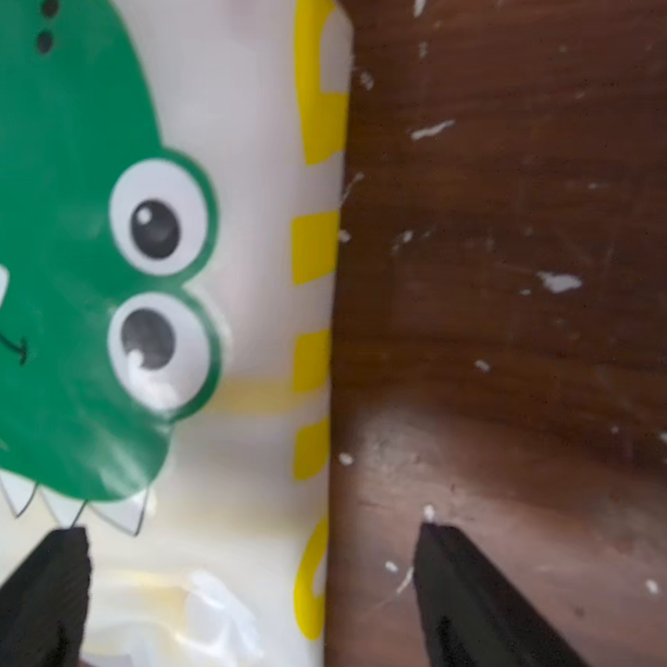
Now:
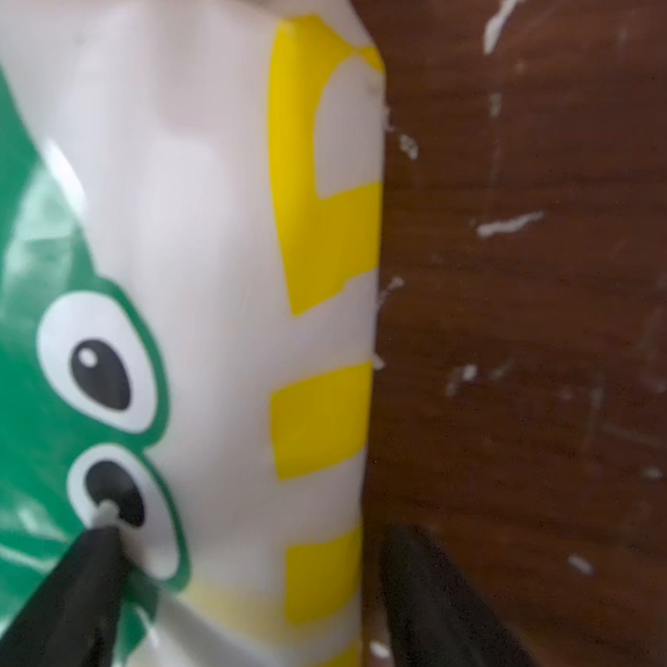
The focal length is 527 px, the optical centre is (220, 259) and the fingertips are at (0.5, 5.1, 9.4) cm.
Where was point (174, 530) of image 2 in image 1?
[208, 342]
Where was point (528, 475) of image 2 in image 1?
[448, 305]
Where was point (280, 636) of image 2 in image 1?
[285, 406]
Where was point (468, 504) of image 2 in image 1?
[407, 333]
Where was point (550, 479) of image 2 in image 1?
[462, 306]
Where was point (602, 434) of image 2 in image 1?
[493, 269]
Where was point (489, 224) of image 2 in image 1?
[419, 130]
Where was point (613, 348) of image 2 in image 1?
[498, 208]
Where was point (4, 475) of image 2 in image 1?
[54, 335]
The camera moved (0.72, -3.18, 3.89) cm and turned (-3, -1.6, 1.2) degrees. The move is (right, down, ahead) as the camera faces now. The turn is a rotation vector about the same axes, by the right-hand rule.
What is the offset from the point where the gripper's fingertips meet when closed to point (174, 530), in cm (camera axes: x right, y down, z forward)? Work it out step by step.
Same point in image 1: (208, 342)
Lens distortion: small
With the camera's turn undone = (208, 342) rotated by (3, 1.6, -1.2) degrees = (224, 314)
Disparity in y = 314 − 530 = -216 px
Pixels from centre = 314 − 259 = 55 px
Depth = (focal length × move down − pixels from centre × move ahead) / disparity = (527 × (-3.18) − 55 × 3.89) / (-216) = (-1675.86 − 213.95) / (-216) = -1889.81 / (-216) = 8.7 cm
Right of the camera ≈ -0.8 cm
Down from the camera ≈ 4.2 cm
From the fingertips = (right, down, depth) − fingertips = (-0.8, 4.2, 8.7) − (0.5, 5.1, 9.4) = (-1.3, -0.9, -0.7) cm
Would the fingertips close on that exact spot? maybe
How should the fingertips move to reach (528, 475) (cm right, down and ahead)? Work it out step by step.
Same point in image 1: (448, 305)
Lens distortion: small
With the camera's turn undone = (448, 305) rotated by (3, 1.6, -1.2) degrees = (466, 273)
Disparity in y = 273 − 475 = -202 px
Pixels from centre = 273 − 259 = 14 px
Depth = (focal length × move down − pixels from centre × move ahead) / disparity = (527 × (-3.18) − 14 × 3.89) / (-202) = (-1675.86 − 54.46) / (-202) = -1730.32 / (-202) = 8.6 cm
Right of the camera ≈ 5.0 cm
Down from the camera ≈ 3.3 cm
From the fingertips = (right, down, depth) − fingertips = (5.0, 3.3, 8.6) − (0.5, 5.1, 9.4) = (4.5, -1.8, -0.8) cm
Would the fingertips close on that exact spot? no
